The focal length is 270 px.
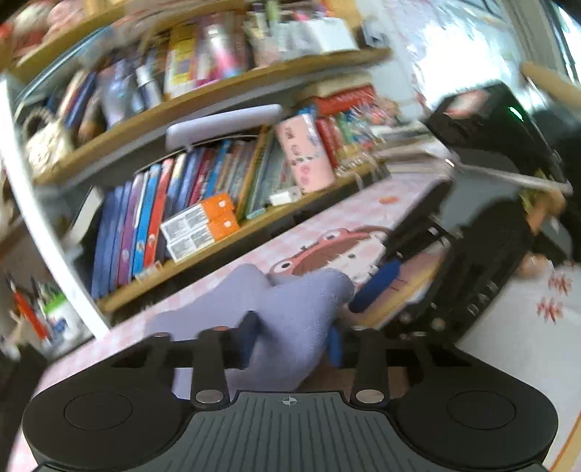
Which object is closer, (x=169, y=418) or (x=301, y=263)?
(x=169, y=418)

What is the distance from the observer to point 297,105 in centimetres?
70.3

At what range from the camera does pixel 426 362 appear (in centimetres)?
6.9

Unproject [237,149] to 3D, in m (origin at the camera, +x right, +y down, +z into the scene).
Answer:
(-0.113, -0.189, 0.567)

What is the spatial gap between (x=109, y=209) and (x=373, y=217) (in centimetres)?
51.7

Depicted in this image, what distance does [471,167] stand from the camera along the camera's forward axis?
165mm

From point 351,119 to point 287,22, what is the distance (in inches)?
11.88

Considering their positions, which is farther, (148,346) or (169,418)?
(148,346)

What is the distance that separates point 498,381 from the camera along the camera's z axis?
5.2cm

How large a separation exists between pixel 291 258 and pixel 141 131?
0.403 m

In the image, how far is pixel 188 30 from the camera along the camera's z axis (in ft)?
1.523

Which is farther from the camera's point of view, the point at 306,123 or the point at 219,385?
the point at 306,123

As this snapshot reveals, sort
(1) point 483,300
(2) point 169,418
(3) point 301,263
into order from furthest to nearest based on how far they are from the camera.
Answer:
1. (3) point 301,263
2. (1) point 483,300
3. (2) point 169,418

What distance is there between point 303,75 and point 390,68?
0.270 meters

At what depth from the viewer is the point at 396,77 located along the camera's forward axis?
65.3 centimetres

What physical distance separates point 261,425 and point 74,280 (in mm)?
520

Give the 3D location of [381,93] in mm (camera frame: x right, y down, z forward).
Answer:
(272, -431, 714)

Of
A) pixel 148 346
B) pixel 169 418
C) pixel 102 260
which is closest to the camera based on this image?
pixel 169 418

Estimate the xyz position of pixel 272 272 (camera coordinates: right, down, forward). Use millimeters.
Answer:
(-27, 54, 399)

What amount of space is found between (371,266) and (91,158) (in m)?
0.550

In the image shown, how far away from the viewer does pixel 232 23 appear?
49.6 cm

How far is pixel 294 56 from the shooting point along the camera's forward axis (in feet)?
1.614

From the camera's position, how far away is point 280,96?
0.654m
